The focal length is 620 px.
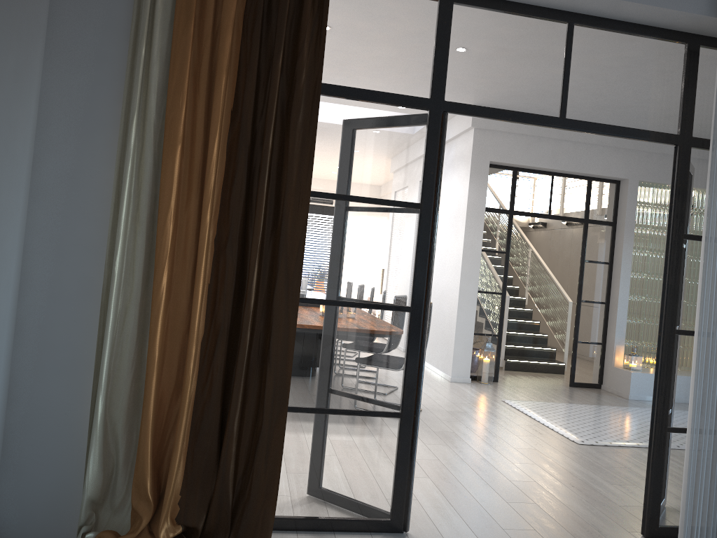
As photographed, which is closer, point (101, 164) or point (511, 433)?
point (101, 164)

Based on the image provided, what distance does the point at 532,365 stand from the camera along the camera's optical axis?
8.86m

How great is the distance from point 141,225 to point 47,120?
0.59 m

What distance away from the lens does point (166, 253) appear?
2539 mm

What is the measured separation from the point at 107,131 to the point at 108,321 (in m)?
0.80

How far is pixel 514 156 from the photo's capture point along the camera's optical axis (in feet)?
24.9

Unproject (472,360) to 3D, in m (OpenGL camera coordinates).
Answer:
(1.41, -1.34, -7.71)

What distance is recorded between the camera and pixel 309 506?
298 cm

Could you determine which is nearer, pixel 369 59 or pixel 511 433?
pixel 369 59

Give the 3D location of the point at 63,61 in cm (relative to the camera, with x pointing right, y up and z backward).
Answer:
(-123, 80, -259)

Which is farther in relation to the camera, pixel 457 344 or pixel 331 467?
pixel 457 344

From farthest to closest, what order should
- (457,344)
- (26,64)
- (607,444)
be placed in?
(457,344) → (607,444) → (26,64)

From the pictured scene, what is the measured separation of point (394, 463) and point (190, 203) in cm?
159

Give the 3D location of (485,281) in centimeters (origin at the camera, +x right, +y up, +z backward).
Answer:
(158, -36, -774)

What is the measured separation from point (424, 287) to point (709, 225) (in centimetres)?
144

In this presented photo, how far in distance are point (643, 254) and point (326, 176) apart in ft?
20.7

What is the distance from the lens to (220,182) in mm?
2639

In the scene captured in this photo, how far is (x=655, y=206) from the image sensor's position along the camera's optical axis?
8.04m

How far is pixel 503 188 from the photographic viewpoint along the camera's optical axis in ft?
25.5

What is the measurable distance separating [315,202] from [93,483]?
1.53 metres

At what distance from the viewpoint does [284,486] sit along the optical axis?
2965mm

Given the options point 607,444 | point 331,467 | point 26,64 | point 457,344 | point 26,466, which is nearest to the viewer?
point 26,64

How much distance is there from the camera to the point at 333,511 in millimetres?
3005
